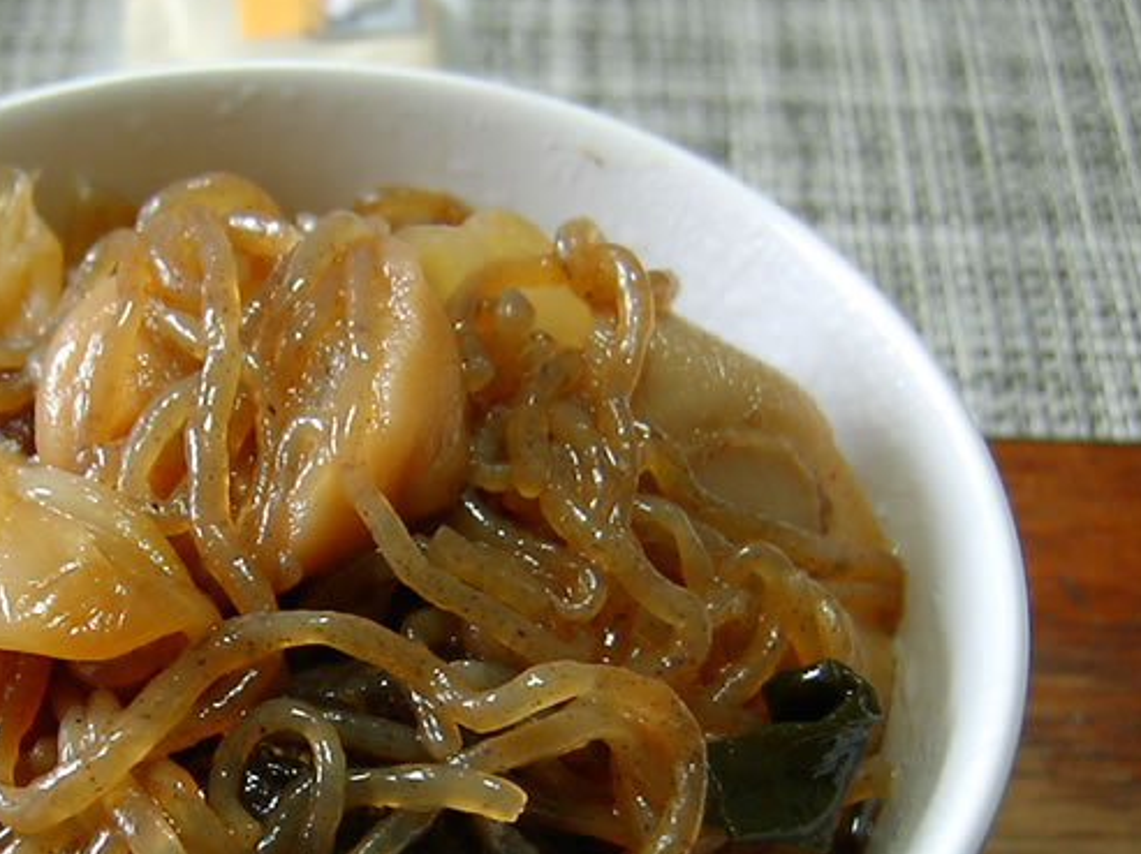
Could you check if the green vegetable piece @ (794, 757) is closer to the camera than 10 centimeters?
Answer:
no
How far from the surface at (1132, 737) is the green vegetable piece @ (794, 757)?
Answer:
64 millimeters
